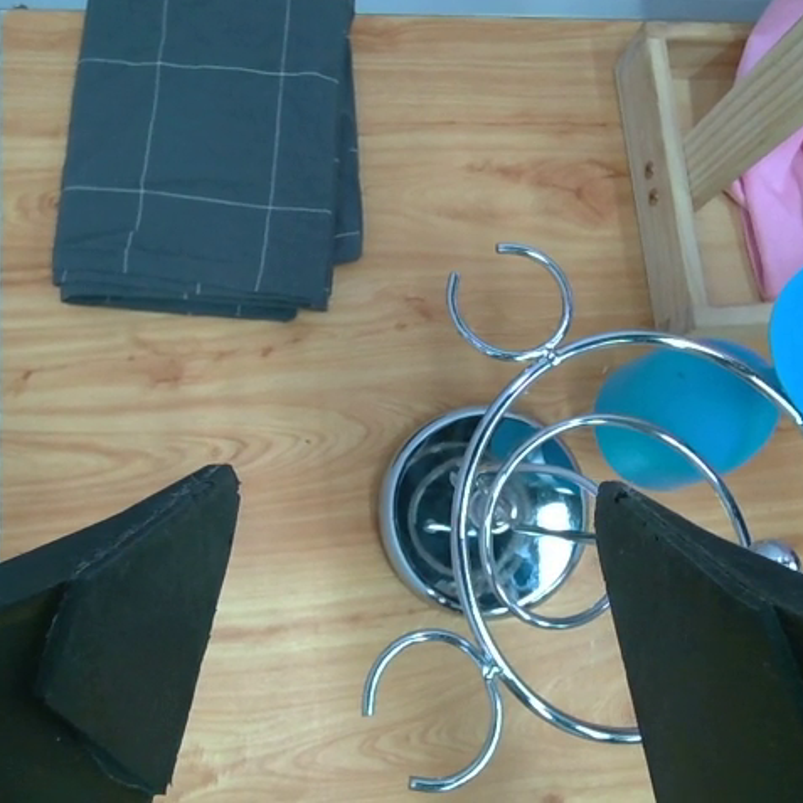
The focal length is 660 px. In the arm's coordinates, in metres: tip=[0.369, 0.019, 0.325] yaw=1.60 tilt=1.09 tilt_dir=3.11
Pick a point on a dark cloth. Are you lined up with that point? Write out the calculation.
Dark cloth: pixel (211, 201)
Going straight down, the gripper lands at: (363, 525)
Offset right in the picture ≈ -0.113 m
Offset up in the picture ≈ 0.214 m
Picture right, in the arm's axes = (cos(yaw), sin(yaw)) = (cos(1.60), sin(1.60)) = (-0.029, 1.000)
Picture up, in the arm's axes = (-sin(yaw), cos(yaw)) = (-1.000, -0.029)
Move = offset right × picture right + offset up × picture up = -0.113 × (-0.029, 1.000) + 0.214 × (-1.000, -0.029) = (-0.211, -0.119) m
Target = tip + move = (0.369, 0.019) + (-0.211, -0.119) = (0.158, -0.100) m
Distance to move = √((-0.211)² + (-0.119)²) = 0.242 m
Lined up (within 0.02 m)? 0.242 ≥ 0.02, so no
